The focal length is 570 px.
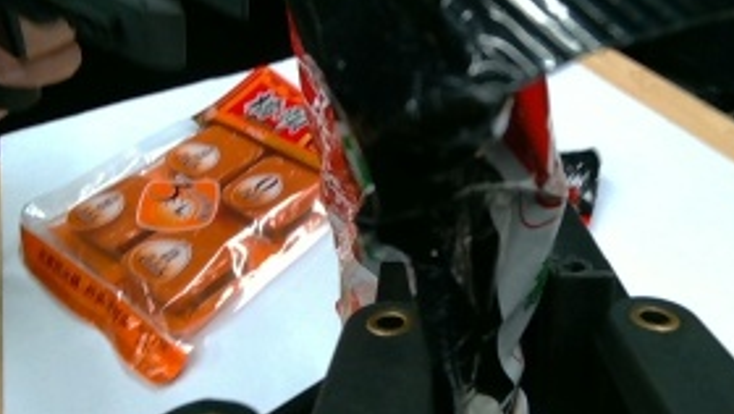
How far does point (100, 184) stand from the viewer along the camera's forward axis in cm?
42.4

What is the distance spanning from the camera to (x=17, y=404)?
1.098 feet

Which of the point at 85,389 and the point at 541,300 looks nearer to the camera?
the point at 541,300

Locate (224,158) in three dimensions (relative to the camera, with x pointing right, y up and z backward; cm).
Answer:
(-10.7, 3.7, -44.8)

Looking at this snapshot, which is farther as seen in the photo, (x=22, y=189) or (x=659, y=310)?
(x=22, y=189)

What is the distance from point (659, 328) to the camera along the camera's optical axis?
67 millimetres

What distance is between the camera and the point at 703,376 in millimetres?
58

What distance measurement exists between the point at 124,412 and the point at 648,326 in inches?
12.49

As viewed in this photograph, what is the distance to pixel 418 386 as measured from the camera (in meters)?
0.061

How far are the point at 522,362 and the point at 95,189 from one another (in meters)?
0.398

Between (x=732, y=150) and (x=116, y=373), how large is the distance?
477 mm

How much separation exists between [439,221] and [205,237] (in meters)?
0.331

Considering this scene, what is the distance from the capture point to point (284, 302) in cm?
36.5

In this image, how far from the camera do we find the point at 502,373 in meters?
0.082

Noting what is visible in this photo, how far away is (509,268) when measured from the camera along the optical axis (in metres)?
0.075

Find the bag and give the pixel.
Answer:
[473,72]

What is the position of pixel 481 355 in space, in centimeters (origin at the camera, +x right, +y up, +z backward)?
(1.6, -2.1, -8.0)

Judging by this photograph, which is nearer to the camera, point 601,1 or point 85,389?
point 601,1
